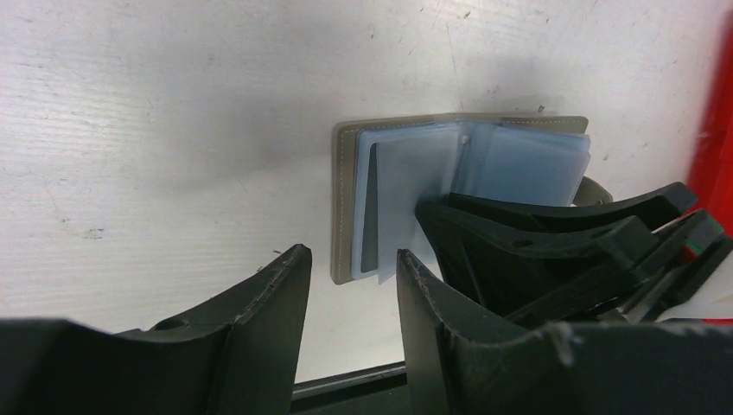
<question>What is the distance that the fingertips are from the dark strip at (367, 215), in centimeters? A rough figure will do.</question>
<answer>7 centimeters.</answer>
